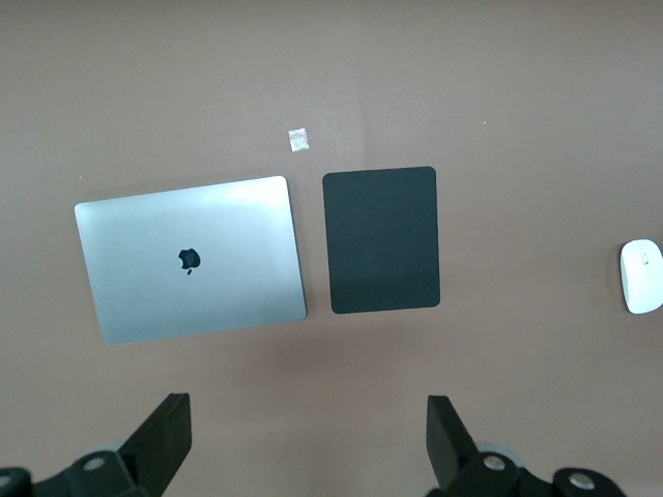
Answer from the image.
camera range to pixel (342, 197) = 575 millimetres
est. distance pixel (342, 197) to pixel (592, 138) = 368 millimetres
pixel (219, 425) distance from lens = 623 millimetres
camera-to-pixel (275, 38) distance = 542 millimetres
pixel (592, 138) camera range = 570 millimetres
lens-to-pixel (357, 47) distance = 546 millimetres
